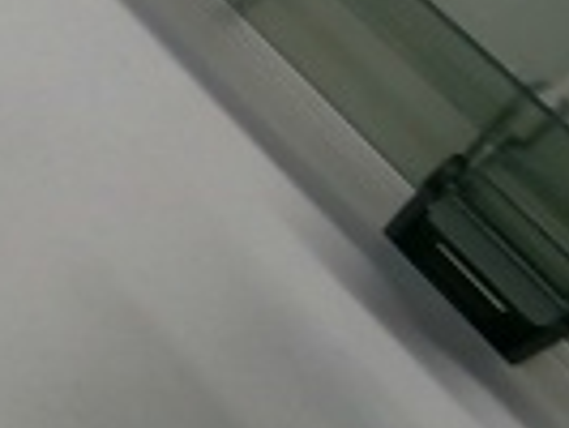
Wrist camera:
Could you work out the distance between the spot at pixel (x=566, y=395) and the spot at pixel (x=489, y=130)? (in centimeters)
Close to 4.9 cm.

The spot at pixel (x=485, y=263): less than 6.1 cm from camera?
Nope

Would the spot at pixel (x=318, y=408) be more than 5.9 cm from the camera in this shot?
Yep

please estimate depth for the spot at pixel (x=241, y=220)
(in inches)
Depth: 6.0 in.

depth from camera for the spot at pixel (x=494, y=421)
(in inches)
Around 5.9 in.

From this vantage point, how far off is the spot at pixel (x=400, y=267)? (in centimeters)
It's 15.5 cm away.

